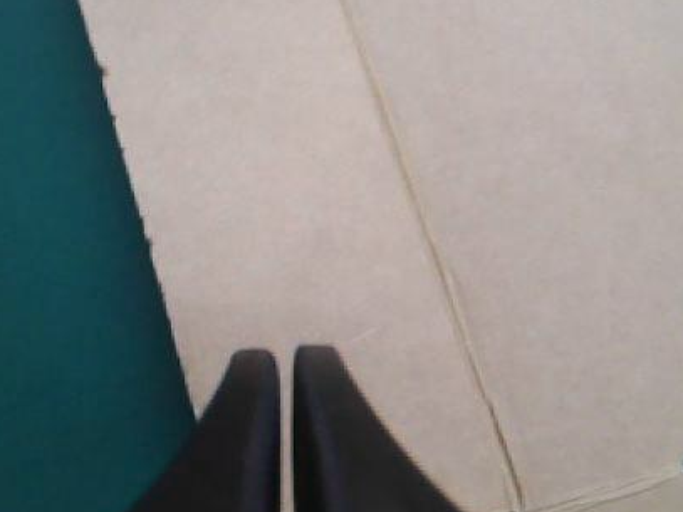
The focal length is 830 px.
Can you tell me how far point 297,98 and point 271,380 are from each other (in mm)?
243

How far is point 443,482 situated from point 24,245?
0.186 metres

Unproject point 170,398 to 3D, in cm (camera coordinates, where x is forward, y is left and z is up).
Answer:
(31.7, 6.5, -5.4)

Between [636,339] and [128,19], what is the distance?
238 mm

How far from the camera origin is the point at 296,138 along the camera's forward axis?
33.2 centimetres

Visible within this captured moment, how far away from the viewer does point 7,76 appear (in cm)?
34.3

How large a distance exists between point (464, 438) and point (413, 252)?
0.070 m

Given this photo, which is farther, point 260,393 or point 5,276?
point 5,276

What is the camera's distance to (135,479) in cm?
31.3

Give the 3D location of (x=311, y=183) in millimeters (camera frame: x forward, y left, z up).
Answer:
(328, 12, 29)

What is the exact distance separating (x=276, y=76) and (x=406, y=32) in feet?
0.186

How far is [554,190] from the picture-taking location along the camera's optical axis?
1.063 feet

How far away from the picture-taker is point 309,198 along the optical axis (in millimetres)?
326

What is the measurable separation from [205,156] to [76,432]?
0.385 ft

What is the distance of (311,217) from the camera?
1.066ft

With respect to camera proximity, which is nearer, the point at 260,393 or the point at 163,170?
the point at 260,393

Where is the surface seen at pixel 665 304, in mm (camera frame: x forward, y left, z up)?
(315, -117, -17)

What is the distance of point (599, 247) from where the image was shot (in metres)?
0.319

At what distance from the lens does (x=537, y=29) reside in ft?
1.101

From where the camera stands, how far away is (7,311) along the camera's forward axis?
325 mm
